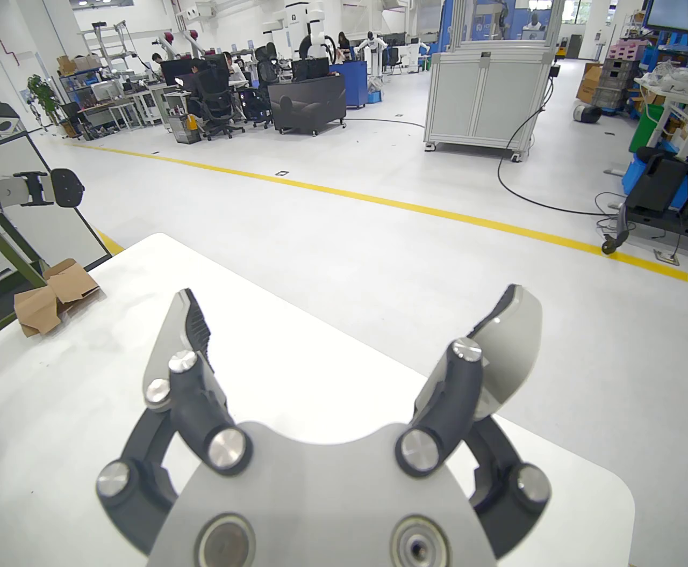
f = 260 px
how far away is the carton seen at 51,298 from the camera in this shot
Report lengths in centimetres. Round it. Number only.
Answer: 48
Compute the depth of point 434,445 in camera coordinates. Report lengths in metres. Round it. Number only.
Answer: 0.06
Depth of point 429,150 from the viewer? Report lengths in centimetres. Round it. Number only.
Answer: 268
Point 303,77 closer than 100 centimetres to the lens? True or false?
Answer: false
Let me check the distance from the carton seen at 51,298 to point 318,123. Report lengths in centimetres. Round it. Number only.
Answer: 352
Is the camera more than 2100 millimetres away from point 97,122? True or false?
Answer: true
